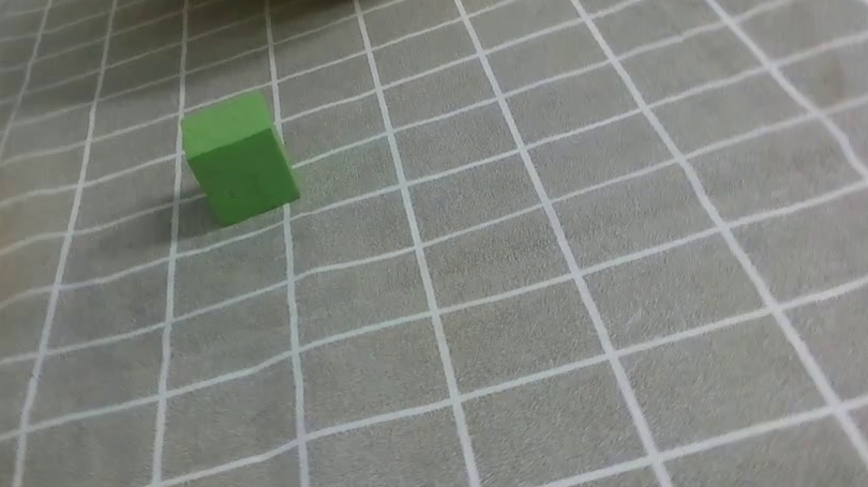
With an aperture of 0.65 inches, is the gripper wide enough for the green cube at (235, 155)? Answer yes or no.
No.
Picture the camera frozen in place: which way must the green cube at (235, 155) move to reach the horizontal centre of the image?
right
